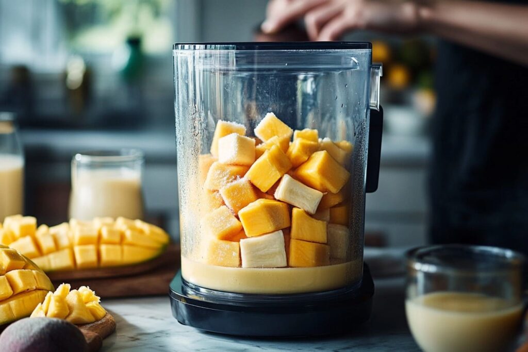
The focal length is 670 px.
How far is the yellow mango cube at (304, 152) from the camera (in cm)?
69.6
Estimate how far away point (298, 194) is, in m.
0.676
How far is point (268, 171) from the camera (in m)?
0.677
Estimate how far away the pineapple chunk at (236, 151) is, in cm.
68.8
